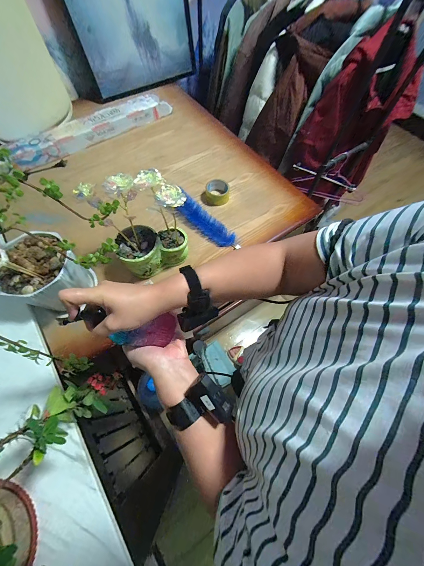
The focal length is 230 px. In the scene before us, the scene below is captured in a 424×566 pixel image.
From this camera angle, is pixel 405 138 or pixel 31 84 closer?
pixel 31 84

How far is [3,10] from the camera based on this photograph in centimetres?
69.3

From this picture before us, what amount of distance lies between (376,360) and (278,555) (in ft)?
0.570

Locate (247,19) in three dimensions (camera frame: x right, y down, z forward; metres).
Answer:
(0.152, -1.136, 1.007)

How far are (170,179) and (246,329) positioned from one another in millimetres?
1005

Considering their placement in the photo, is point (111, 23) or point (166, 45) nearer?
point (111, 23)

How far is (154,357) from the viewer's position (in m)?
0.381

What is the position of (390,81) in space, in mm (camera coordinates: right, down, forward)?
(682, -767, 888)

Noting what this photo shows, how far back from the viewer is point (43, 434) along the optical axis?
0.363 meters

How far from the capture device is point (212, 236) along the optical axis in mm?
787

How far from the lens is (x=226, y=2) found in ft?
3.539

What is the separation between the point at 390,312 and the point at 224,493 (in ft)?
0.974

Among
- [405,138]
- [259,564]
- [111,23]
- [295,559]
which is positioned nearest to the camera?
[295,559]

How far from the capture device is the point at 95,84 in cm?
106.2

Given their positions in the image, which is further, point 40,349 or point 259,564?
point 40,349

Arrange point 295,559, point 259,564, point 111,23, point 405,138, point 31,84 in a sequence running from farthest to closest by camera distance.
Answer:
1. point 405,138
2. point 111,23
3. point 31,84
4. point 259,564
5. point 295,559

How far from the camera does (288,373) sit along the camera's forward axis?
28.5 cm

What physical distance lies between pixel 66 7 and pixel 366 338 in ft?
4.669

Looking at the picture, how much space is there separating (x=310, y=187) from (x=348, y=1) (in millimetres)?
579

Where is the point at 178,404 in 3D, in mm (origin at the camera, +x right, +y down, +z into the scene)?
(-50, 184, 352)

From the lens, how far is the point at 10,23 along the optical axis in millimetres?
717

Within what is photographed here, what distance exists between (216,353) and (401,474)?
1297 mm

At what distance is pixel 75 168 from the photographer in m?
0.917
